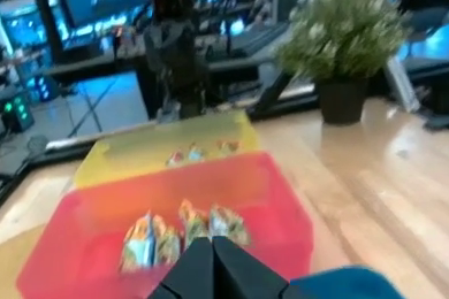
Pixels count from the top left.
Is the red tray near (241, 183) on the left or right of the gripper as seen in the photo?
The answer is right.
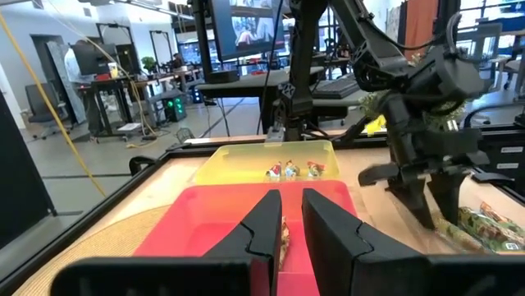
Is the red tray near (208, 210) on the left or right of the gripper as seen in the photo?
The answer is left.
